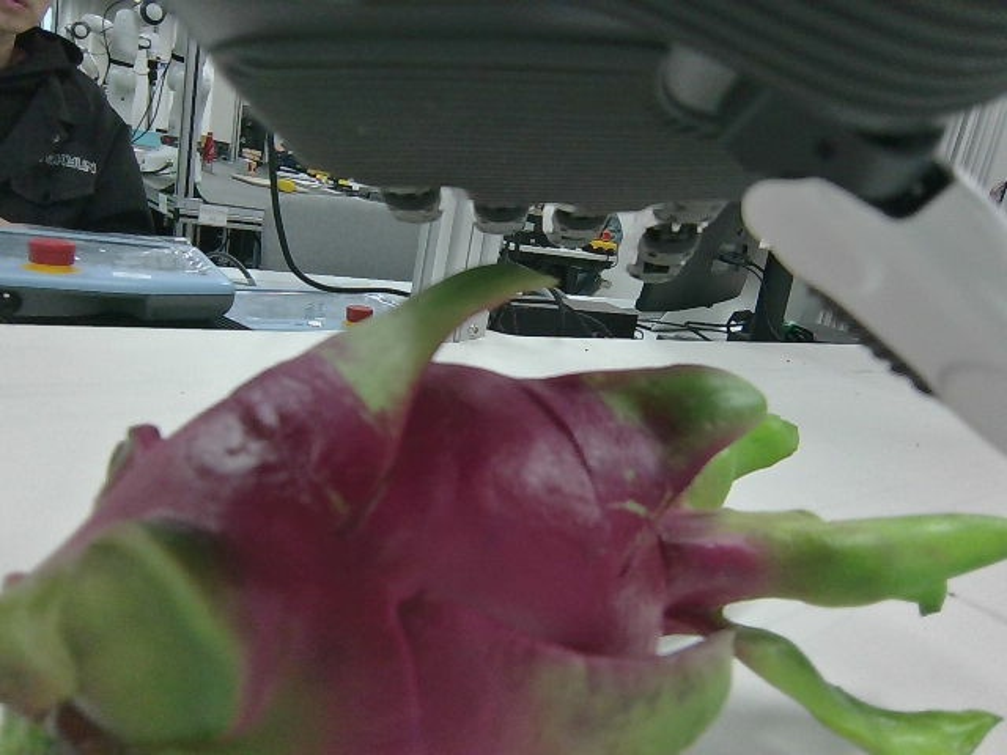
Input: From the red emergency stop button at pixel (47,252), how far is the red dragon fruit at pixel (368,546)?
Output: Approximately 49.8 centimeters.
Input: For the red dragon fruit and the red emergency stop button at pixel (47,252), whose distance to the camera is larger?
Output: The red emergency stop button.
